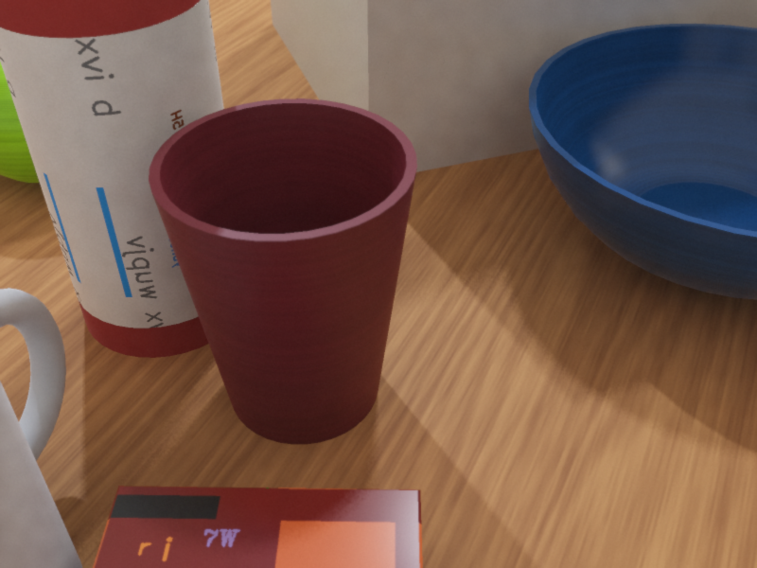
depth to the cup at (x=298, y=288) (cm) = 21
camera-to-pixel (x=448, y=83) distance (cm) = 37
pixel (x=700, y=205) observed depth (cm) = 36
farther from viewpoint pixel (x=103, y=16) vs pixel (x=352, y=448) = pixel (x=352, y=448)
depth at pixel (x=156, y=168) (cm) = 22
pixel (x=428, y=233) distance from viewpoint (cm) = 35
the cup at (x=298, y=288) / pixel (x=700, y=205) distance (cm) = 23
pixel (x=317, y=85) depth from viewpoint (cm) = 45
